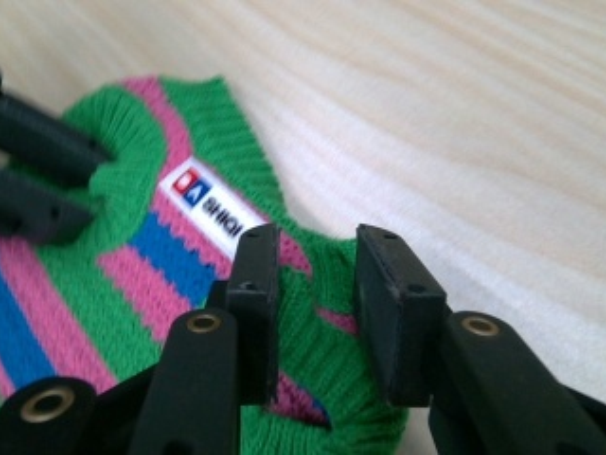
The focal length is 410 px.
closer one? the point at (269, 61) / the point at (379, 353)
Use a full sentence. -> Of the point at (379, 353) and the point at (269, 61), the one nearer the lens is the point at (379, 353).
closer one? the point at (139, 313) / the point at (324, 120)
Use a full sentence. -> Of the point at (324, 120) and the point at (139, 313), the one nearer the lens is the point at (139, 313).
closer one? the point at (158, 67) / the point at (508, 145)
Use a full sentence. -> Of the point at (508, 145) and the point at (158, 67), the one nearer the lens is the point at (508, 145).
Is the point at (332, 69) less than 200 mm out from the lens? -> Yes
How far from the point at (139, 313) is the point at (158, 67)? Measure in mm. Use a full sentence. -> distance from the point at (158, 67) to the point at (139, 313) is roughly 116 mm
